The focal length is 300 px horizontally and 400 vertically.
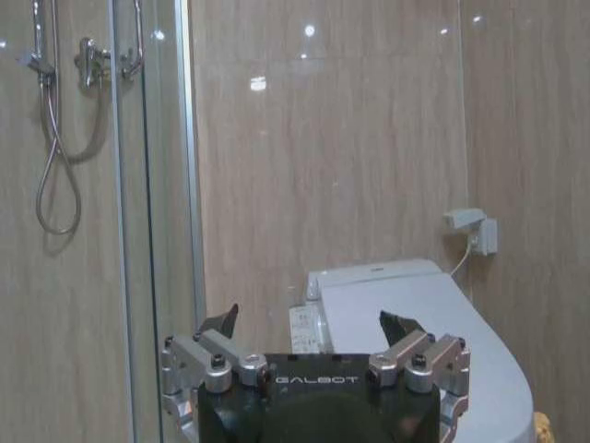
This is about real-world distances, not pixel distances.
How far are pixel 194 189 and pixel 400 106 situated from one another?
0.865 m

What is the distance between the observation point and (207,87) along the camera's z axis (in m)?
1.203

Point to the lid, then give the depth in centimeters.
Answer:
(432, 323), 74.1 centimeters

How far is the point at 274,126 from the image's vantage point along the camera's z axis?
1215 millimetres

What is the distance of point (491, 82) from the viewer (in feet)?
3.736

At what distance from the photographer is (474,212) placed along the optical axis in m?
1.063

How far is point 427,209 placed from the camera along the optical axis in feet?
4.043

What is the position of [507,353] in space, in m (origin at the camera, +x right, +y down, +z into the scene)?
(0.460, 0.210, 0.659)

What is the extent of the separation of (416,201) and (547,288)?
47.2cm

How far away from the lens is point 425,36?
126.6cm

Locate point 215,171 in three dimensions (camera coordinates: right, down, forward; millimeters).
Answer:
(-328, -160, 1185)

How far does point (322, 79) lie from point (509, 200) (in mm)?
784

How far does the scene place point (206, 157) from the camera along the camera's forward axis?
1.184 meters

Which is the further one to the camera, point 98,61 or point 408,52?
point 408,52

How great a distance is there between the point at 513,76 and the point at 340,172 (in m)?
0.628

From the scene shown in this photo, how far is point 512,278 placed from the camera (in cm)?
107.6
